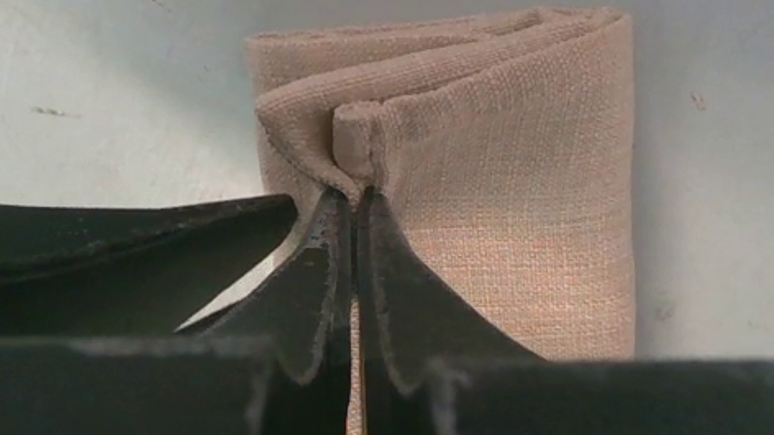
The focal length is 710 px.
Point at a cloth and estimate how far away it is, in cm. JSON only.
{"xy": [461, 112], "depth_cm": 13.9}
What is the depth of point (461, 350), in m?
0.074
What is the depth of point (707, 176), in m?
0.161
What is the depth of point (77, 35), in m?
0.201
